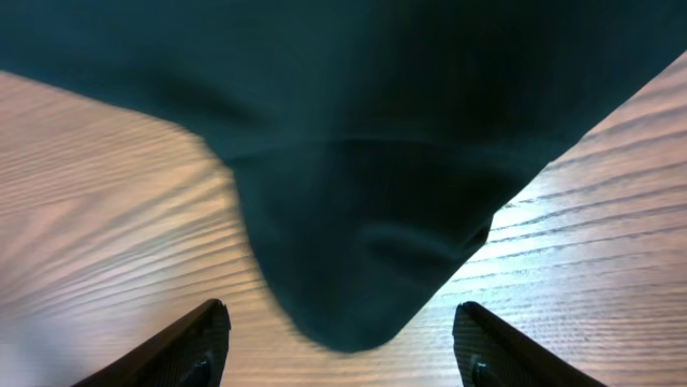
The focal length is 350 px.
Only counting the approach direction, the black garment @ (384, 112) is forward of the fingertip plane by 75mm.
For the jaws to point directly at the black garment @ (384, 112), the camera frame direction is up.
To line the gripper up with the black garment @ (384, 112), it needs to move 18mm right.
